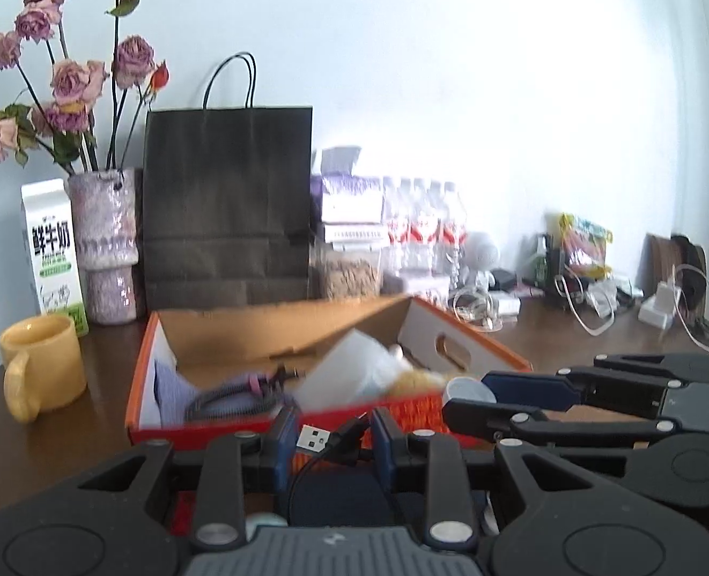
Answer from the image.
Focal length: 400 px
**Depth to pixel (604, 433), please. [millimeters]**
120 millimeters.

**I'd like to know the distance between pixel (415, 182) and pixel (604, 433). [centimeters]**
65.5 centimeters.

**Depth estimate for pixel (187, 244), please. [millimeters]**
558 millimeters.

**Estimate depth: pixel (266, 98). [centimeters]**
62.7 centimeters.

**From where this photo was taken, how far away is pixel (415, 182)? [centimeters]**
72.5 centimeters.

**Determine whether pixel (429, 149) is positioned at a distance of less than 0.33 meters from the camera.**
No.

